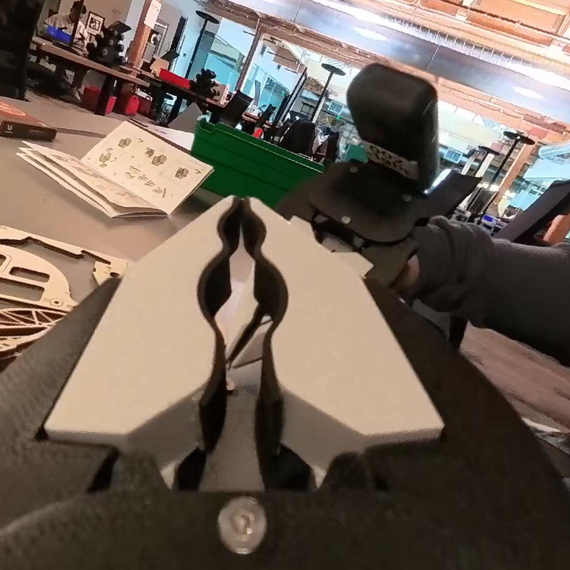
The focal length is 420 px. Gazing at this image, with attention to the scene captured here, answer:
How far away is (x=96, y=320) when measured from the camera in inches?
3.24

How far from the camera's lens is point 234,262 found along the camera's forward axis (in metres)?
0.433

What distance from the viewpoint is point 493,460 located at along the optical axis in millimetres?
67

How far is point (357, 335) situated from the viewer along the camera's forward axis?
8.5 cm

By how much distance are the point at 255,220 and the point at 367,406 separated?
6.4cm

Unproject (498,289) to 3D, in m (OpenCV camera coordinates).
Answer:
(0.164, -0.001, 0.346)

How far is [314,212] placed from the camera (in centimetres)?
27.7

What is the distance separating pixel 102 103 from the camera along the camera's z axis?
3.480 meters

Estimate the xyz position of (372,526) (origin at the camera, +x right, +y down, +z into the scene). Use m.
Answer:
(0.010, 0.028, 0.055)

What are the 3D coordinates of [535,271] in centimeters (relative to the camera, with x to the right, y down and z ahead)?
(19.3, -1.6, 34.8)

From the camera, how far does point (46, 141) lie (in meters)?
0.528

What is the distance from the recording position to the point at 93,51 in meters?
3.069

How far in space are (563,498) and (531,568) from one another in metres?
0.013

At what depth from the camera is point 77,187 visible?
411mm
